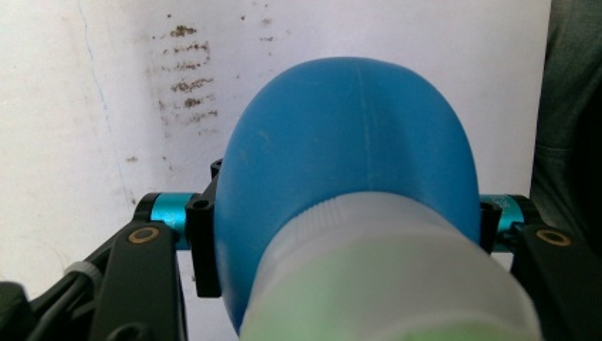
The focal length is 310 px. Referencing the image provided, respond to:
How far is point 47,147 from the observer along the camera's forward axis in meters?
0.21

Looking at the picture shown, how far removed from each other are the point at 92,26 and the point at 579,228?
47.8 centimetres

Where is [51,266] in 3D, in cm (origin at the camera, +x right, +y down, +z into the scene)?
(-19.3, 7.4, 23.7)

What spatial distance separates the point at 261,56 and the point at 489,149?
0.566ft

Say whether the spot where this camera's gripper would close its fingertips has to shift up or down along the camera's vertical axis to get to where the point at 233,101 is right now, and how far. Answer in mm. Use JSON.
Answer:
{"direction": "up", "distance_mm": 49}

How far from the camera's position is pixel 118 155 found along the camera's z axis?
0.22 m

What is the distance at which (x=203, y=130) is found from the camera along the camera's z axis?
0.699ft

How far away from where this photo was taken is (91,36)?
0.647ft

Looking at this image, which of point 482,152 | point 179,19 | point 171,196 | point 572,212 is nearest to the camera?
point 171,196

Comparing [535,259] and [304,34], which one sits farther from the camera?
[304,34]

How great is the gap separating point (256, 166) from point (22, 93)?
0.22m

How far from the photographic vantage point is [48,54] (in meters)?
0.20

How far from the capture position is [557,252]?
3.12 inches

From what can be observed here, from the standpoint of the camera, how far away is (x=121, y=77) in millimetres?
204

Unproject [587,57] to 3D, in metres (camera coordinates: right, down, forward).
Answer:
(0.280, -0.111, 0.301)

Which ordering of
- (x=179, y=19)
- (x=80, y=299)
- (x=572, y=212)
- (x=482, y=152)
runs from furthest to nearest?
1. (x=572, y=212)
2. (x=482, y=152)
3. (x=179, y=19)
4. (x=80, y=299)

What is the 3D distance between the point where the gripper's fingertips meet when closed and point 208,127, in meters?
0.13

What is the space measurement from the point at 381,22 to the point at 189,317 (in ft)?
0.86

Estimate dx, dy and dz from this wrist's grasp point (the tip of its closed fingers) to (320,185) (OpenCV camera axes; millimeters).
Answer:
(-5, 2, -29)

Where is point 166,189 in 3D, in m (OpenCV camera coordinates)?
(-0.097, 0.014, 0.223)

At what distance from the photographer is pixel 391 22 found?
0.20 m

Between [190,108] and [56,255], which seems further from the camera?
[56,255]

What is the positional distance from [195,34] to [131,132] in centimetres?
8.0

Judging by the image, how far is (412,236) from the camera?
6.2 cm

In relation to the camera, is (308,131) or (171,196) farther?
(171,196)

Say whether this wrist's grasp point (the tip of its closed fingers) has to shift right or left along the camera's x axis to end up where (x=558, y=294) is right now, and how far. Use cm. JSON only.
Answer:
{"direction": "right", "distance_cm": 4.6}

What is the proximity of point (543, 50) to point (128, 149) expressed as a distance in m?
0.29
